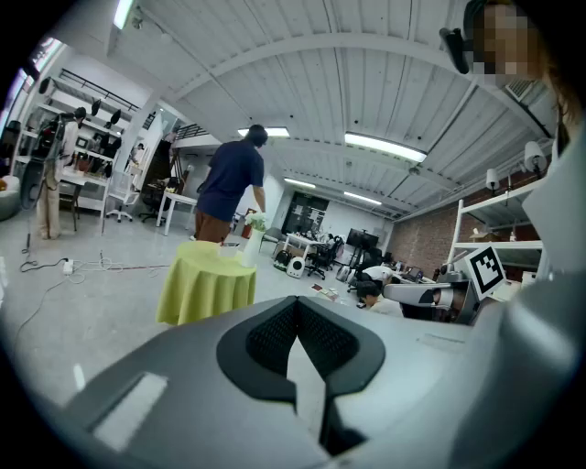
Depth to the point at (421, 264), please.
2.44 m
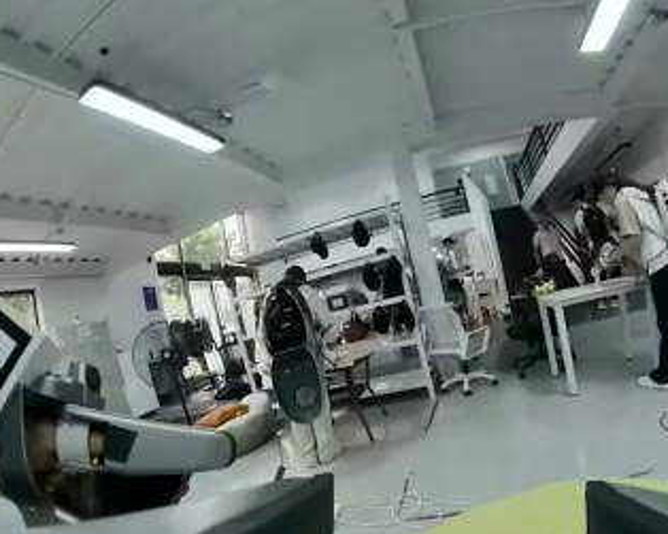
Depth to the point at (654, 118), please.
2.79 m
